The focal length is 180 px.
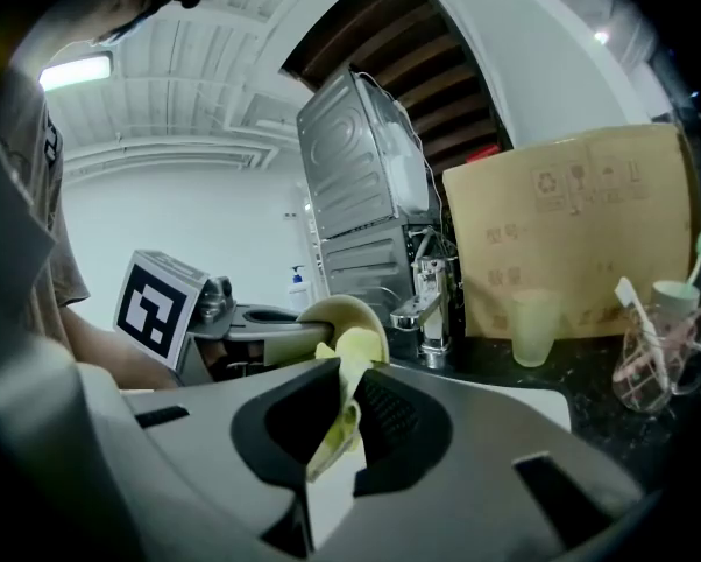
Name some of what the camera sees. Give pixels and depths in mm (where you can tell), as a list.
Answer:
- green cup [533,323]
- cloth [340,411]
- bowl [346,314]: 169 mm

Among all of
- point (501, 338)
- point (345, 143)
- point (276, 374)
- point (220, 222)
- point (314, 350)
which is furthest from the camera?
point (220, 222)

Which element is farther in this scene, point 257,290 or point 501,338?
point 257,290

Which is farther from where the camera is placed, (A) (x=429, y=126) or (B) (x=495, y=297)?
(A) (x=429, y=126)

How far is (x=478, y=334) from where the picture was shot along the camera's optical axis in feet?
1.022

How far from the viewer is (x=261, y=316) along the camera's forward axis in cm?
17.9

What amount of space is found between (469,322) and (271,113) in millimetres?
2373

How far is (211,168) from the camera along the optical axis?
5.086ft

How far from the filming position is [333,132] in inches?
26.13

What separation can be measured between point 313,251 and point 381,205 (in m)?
2.063

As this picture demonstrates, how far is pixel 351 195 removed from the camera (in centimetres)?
71.1

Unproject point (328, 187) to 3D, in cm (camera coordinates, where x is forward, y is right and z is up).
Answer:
(77.8, -10.3, 45.3)

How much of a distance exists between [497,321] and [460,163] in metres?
1.909

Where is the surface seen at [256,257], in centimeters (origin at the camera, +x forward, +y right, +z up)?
(201.7, -117.1, 29.2)

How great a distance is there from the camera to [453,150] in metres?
1.358

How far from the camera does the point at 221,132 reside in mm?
1230

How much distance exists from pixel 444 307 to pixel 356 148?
69.8 cm

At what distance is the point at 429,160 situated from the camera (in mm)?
1532
